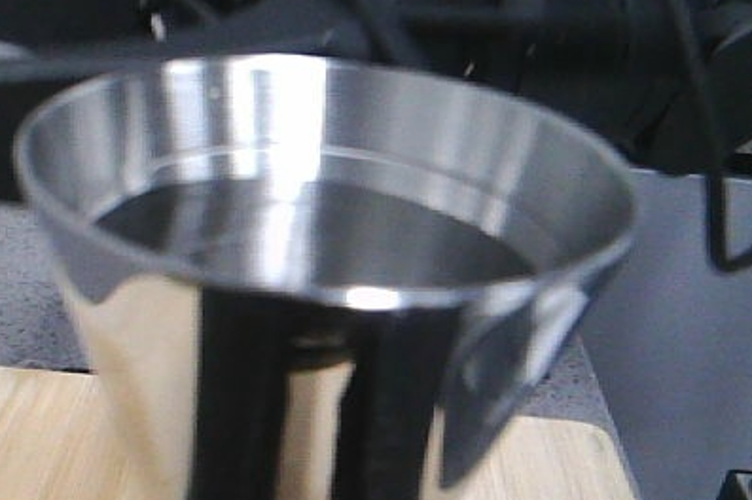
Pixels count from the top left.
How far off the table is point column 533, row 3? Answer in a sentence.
Its height is 0.167 m.

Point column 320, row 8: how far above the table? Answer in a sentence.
It's 0.174 m up.

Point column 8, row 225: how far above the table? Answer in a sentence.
Its height is 0.000 m.

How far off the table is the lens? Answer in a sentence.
It's 0.216 m up.

